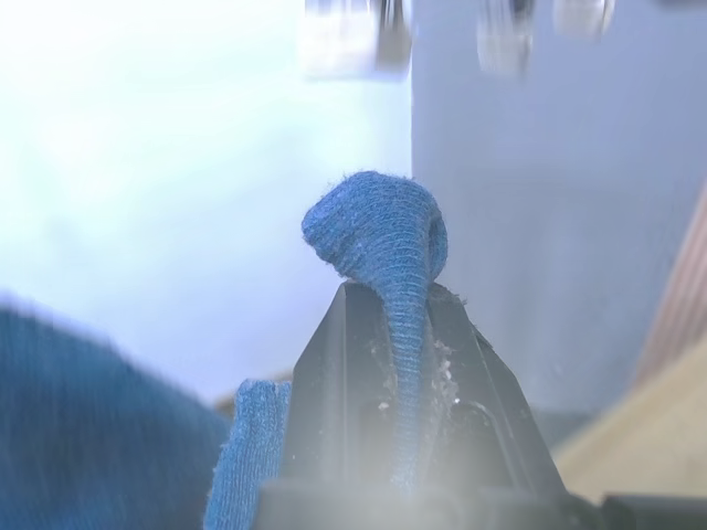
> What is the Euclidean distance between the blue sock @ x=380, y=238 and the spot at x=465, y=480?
approx. 0.044 meters
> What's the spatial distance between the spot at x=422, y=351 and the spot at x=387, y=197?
approx. 0.036 meters
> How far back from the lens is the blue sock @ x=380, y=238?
approx. 0.085 meters
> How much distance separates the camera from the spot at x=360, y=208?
approx. 0.091 meters
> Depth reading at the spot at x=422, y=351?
approx. 0.071 meters
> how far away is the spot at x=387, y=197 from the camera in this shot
approx. 0.093 meters
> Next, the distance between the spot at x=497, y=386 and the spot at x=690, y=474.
approx. 0.216 meters
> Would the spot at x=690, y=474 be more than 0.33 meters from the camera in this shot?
no
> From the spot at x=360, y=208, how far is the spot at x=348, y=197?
approx. 0.005 meters
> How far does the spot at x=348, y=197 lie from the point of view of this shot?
approx. 0.094 meters
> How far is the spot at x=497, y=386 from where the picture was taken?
approx. 0.068 meters
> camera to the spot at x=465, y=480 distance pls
approx. 0.063 meters
